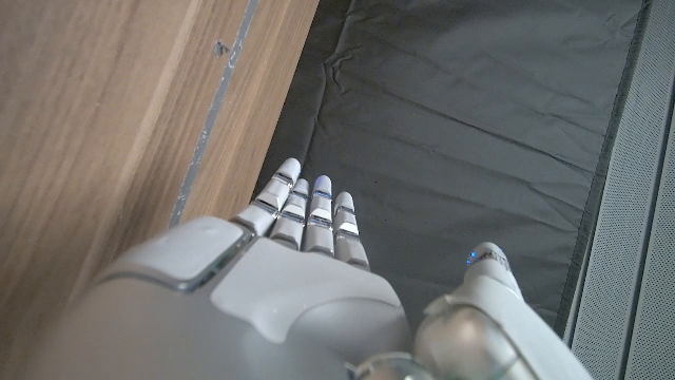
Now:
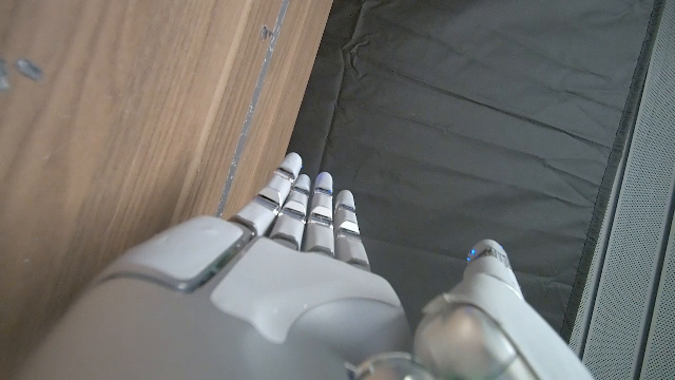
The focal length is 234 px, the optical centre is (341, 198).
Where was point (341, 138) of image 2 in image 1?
[321, 157]
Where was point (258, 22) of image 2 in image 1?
[209, 37]
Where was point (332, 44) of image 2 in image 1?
[314, 57]
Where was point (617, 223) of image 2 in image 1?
[597, 241]
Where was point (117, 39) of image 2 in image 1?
out of view
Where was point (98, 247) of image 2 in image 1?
out of view
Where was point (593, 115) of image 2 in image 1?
[577, 139]
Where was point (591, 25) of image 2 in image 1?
[575, 50]
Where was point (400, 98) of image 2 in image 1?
[384, 116]
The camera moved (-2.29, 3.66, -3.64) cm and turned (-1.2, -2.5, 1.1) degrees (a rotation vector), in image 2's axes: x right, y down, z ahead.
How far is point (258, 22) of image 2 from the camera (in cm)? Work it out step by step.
In image 1: (209, 37)
Lens distortion: small, but non-square pixels can throw off triangulation
Estimated depth ≈ 24.5 cm
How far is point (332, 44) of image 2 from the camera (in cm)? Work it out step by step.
In image 1: (314, 57)
Lens distortion: small, but non-square pixels can throw off triangulation
Estimated depth ≈ 56.5 cm
